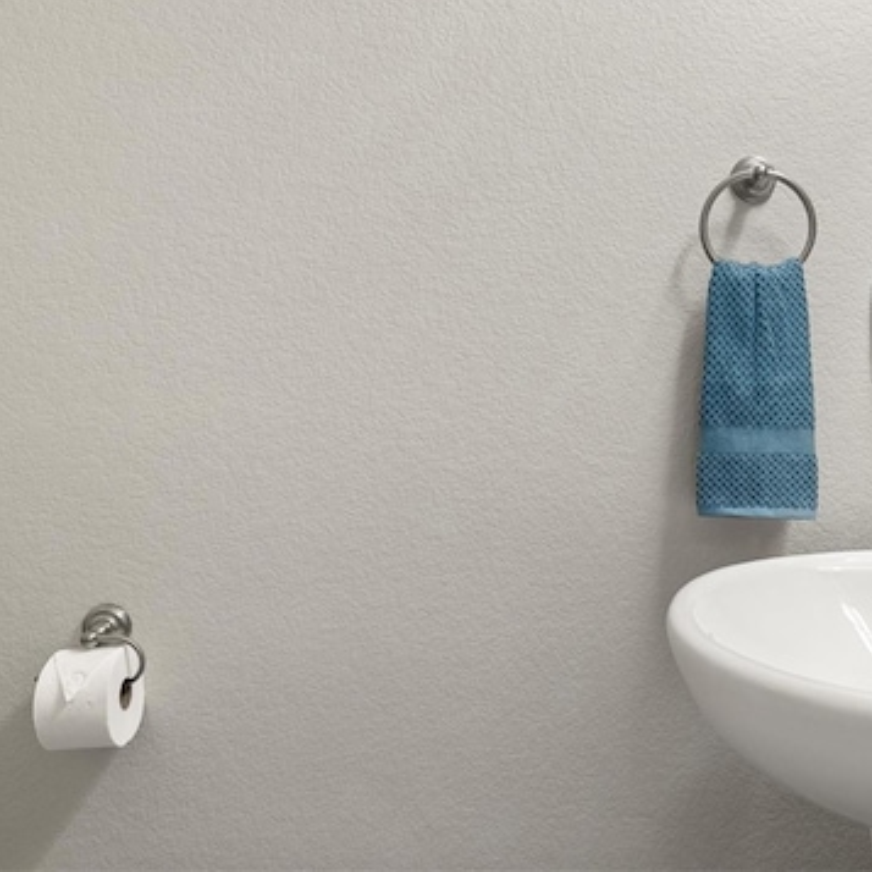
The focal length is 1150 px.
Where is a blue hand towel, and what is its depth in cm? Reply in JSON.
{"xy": [758, 396], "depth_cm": 154.9}
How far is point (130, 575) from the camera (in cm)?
158.9
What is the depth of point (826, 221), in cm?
163.8
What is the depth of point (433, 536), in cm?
160.6
